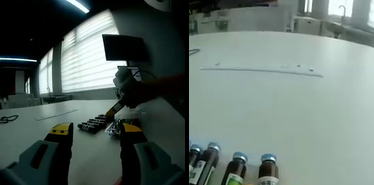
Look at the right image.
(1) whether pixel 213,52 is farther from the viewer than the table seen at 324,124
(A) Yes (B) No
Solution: (A)
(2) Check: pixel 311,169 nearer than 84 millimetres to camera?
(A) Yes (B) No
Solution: (B)
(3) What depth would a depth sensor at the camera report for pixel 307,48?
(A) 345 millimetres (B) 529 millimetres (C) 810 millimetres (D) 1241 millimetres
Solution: (B)
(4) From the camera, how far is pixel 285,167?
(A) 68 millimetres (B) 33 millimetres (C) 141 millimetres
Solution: (C)
